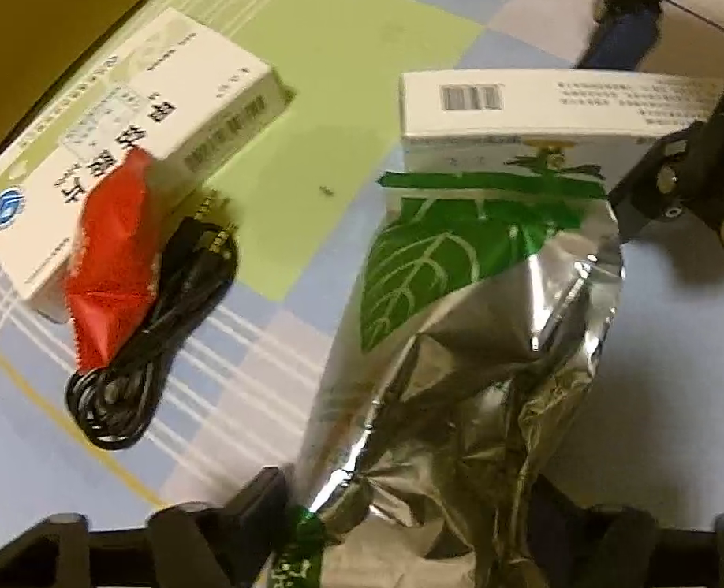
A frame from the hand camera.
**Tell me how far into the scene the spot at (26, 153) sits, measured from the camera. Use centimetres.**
about 19.5 cm

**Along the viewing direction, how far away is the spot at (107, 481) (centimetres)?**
about 16.8 cm

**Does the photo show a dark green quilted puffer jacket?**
no

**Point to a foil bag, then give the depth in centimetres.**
(464, 390), 11.6 cm

